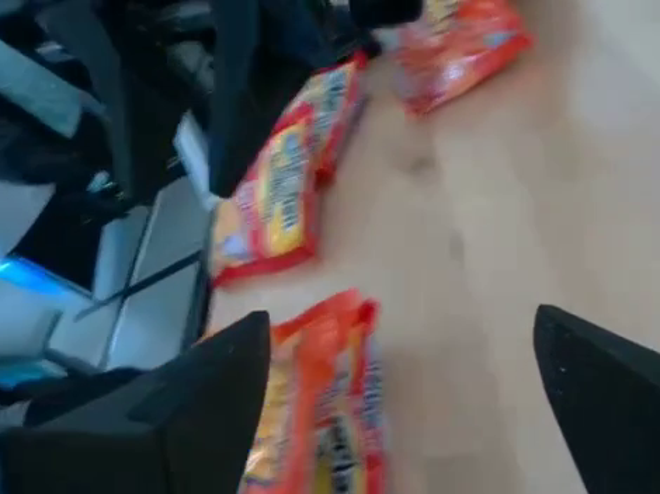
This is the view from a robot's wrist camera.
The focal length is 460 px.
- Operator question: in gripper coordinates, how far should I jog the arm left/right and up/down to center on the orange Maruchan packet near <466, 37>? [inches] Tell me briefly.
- It's 2.8 inches to the right and 3.5 inches up.
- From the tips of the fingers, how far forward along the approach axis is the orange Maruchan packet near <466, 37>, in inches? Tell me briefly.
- Looks like 11.3 inches.
